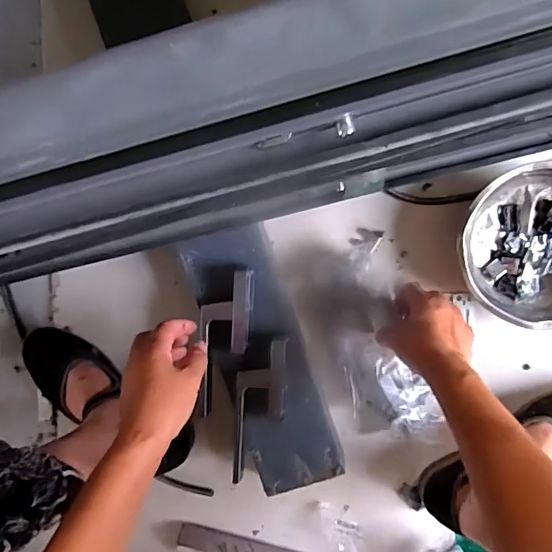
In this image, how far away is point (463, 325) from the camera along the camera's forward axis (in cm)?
52.6

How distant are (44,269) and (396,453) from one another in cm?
49.1

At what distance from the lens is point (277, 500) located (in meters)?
0.671

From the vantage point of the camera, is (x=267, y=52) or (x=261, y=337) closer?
(x=267, y=52)

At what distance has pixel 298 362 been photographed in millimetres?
588

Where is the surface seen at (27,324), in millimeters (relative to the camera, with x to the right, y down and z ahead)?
(-338, 66, 688)

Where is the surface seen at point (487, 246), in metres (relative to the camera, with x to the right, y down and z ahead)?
(0.256, -0.035, 0.610)

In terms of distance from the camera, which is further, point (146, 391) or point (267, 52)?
point (146, 391)

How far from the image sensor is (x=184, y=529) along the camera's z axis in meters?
0.666

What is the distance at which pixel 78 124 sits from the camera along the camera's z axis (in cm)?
22.1

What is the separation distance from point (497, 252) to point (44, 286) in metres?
0.582

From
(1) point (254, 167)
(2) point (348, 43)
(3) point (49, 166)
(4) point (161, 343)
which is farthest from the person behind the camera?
(4) point (161, 343)

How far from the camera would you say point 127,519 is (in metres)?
0.367

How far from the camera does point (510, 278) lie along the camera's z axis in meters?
0.607

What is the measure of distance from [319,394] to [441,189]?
288 mm

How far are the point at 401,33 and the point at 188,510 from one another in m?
0.683

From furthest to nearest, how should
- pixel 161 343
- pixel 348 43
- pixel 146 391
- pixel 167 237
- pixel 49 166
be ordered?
pixel 167 237 → pixel 161 343 → pixel 146 391 → pixel 49 166 → pixel 348 43

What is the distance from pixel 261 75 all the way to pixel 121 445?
0.981ft

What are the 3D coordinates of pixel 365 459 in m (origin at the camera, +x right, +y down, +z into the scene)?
(0.116, 0.236, 0.651)

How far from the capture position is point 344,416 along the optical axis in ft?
2.144

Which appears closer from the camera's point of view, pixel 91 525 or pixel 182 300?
pixel 91 525

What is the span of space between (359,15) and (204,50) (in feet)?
0.213

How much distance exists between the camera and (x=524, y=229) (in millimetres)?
605
